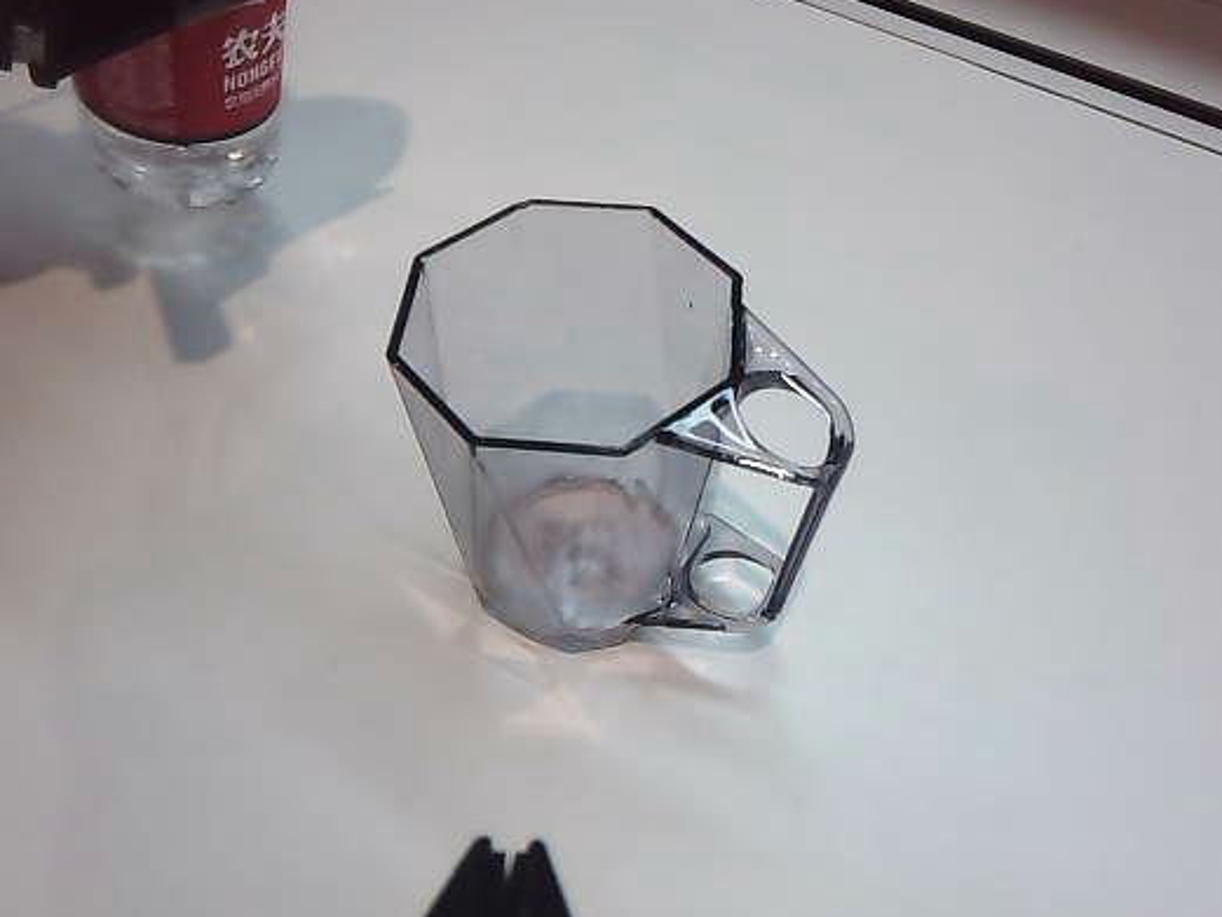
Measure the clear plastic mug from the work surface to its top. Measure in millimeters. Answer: Roughly 101mm
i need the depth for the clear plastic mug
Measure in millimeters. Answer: Roughly 296mm
